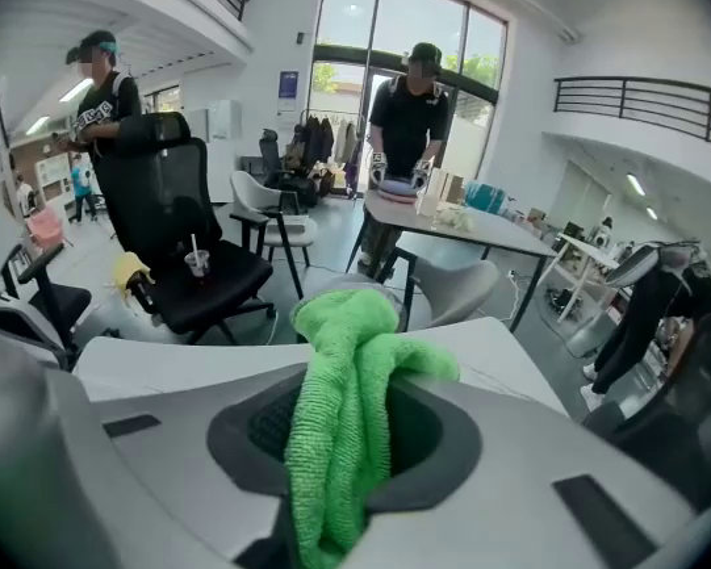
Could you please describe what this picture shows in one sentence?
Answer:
A gripper holds a green cloth over a white table in a bright indoor workspace, with office chairs, another table and several people in the background.
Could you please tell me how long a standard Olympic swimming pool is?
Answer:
A standard Olympic swimming pool is 50 metres long.
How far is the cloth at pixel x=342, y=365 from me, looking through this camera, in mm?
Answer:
The cloth at pixel x=342, y=365 sits about 82 mm away.
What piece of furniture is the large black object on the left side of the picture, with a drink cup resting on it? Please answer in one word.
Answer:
Chair
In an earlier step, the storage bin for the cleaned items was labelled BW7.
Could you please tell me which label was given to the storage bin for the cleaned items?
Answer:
The storage bin for the cleaned items was labelled BW7.
